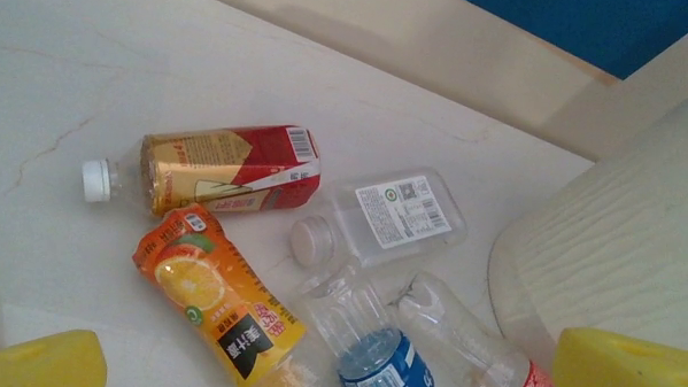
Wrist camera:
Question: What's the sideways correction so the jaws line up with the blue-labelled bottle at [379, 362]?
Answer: From here, 0.038 meters to the right.

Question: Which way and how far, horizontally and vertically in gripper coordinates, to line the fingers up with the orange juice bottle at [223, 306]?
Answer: The sideways and vertical offset from the gripper's axis to the orange juice bottle at [223, 306] is 0.067 meters to the left and 0.130 meters down.

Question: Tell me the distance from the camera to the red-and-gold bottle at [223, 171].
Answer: Around 0.344 meters.

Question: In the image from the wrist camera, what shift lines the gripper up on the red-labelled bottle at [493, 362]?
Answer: Approximately 0.138 meters to the right and 0.219 meters down.

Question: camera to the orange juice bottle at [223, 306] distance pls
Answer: Estimated at 0.298 meters.

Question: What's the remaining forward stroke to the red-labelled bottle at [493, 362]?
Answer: Roughly 0.200 meters.

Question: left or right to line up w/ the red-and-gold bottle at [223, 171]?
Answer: Left!

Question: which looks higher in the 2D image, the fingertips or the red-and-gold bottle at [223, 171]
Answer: The red-and-gold bottle at [223, 171] is higher in the 2D image.

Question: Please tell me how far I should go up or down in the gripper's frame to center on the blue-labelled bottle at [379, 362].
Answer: For the arm to point straight at the blue-labelled bottle at [379, 362], its up/down shift in the gripper's own frame is 0.179 meters down.

